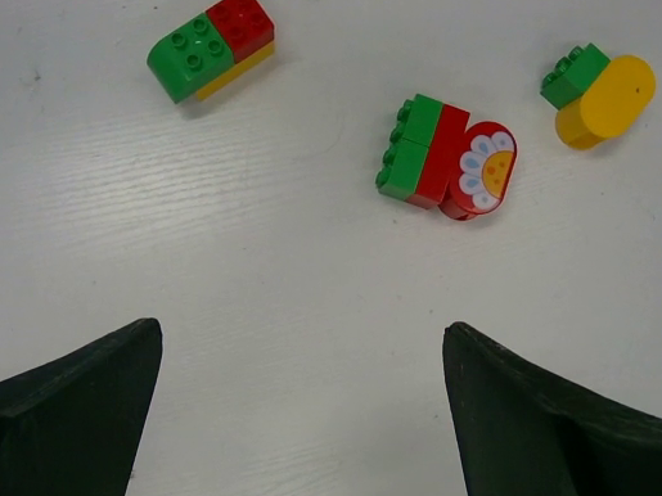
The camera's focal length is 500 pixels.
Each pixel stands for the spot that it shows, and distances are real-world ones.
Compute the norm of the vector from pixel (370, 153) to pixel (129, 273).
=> about 7.3 in
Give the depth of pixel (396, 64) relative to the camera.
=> about 14.3 in
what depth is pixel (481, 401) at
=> about 4.5 in
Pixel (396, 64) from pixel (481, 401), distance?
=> about 11.8 in
